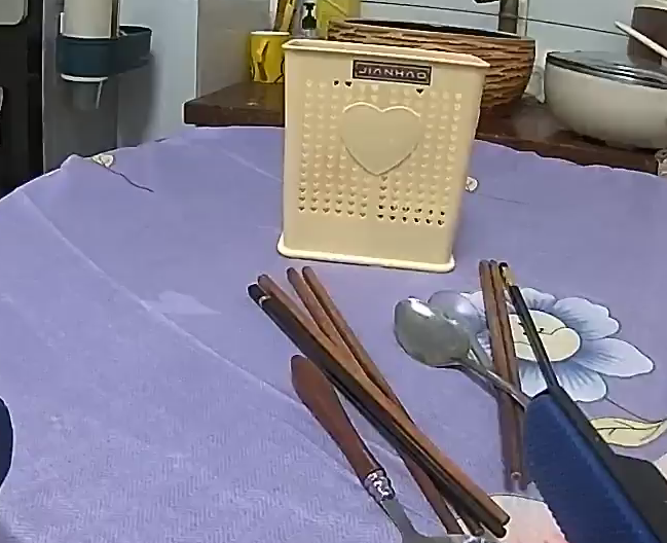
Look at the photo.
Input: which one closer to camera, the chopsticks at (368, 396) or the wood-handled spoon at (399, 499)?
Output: It looks like the wood-handled spoon is nearer.
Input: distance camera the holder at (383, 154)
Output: It's roughly 17.0 inches from the lens.
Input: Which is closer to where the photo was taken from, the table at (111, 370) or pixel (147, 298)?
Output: It looks like the table at (111, 370) is nearer.
